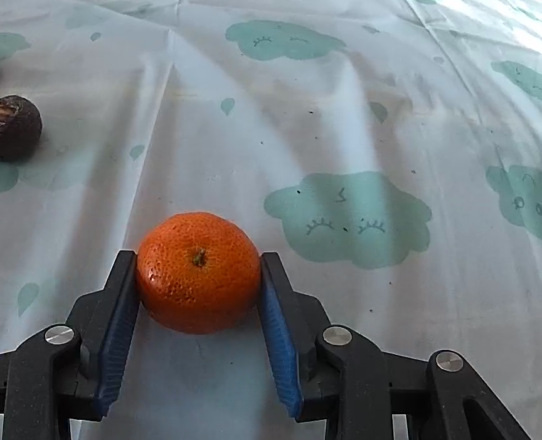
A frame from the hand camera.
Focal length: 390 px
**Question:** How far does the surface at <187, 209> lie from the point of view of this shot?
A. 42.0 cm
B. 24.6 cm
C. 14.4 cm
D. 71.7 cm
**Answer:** C

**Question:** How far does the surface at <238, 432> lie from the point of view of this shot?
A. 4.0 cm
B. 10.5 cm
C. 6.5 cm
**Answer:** B

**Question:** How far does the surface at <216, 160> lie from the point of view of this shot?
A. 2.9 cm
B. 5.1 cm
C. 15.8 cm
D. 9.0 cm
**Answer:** C

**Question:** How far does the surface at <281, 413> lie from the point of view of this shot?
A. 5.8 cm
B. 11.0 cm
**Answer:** B

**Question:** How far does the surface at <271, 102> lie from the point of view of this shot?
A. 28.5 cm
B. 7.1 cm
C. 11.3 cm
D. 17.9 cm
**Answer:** D

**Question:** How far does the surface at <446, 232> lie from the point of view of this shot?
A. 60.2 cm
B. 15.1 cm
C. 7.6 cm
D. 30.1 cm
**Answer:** B

